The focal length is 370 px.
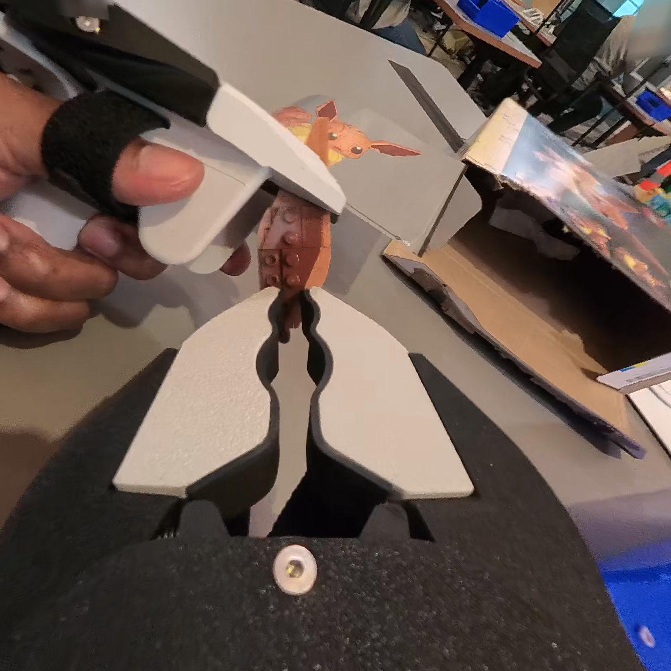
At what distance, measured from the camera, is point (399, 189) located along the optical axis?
0.239 metres

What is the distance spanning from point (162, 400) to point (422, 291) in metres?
0.271

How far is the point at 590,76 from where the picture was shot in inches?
125.43

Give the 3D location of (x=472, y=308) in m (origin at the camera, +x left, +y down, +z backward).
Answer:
(-0.119, -0.026, -0.338)

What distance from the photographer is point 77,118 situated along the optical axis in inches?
3.64

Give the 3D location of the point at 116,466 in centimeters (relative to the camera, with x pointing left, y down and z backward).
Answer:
(4.0, 2.3, -6.4)

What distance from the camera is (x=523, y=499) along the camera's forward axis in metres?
0.069

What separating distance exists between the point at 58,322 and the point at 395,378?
0.454 ft

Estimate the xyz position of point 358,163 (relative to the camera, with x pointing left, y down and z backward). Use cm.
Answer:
(-1.5, -11.5, -23.8)

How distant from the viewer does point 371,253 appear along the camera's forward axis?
311 millimetres

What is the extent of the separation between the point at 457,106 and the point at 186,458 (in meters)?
0.744

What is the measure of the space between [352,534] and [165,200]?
171 millimetres

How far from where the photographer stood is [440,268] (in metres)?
0.346

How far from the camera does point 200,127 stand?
10.9cm

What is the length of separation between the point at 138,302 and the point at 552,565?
19.7 cm

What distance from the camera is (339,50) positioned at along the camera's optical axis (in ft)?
1.668

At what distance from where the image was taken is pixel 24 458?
0.445ft

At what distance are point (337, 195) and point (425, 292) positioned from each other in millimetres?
205
